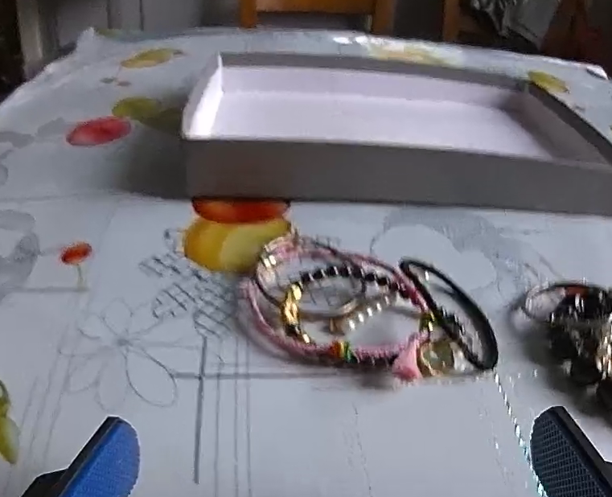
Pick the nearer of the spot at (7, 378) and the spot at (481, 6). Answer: spot at (7, 378)
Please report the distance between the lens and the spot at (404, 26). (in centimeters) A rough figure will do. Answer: 127
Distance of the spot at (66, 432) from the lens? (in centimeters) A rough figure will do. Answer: 15
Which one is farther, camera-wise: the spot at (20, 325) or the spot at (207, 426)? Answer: spot at (20, 325)
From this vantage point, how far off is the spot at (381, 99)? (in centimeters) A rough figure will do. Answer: 42
